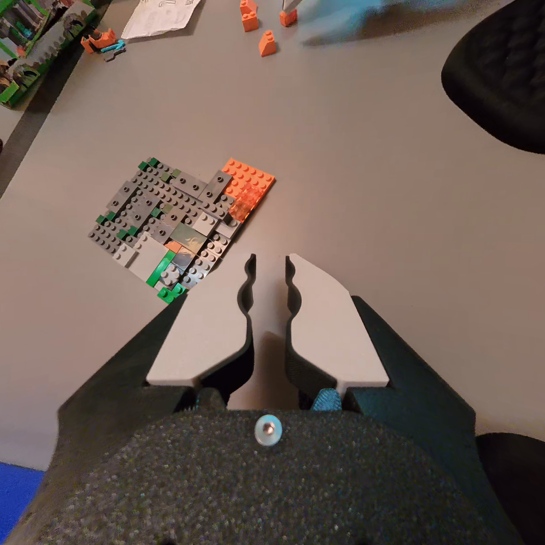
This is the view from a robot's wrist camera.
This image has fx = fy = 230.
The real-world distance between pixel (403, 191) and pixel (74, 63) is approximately 45.3 cm.
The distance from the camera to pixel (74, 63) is 31.2 cm.
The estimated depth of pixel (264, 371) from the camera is 15.2 cm.
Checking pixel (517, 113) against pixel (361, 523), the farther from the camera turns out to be pixel (517, 113).
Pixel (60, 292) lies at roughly 20.4 cm from the camera.
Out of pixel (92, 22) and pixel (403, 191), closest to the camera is pixel (403, 191).
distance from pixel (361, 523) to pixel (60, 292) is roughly 26.5 cm
